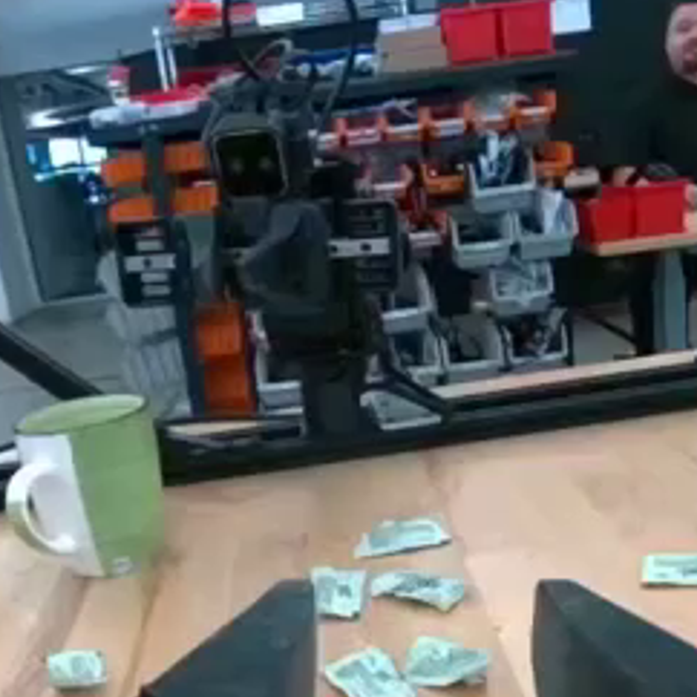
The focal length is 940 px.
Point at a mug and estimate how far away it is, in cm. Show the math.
Position in the image: (84, 493)
Opposite edges: (84, 398), (84, 574)
Apparent span = 574 - 398 = 176 px
True span ~ 11.2 cm
Distance from the camera = focal length * true span / apparent span = 940 * 11.2 / 176 = 59.8 cm
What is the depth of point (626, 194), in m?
2.228
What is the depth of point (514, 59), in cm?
224.2
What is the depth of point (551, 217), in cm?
222.0
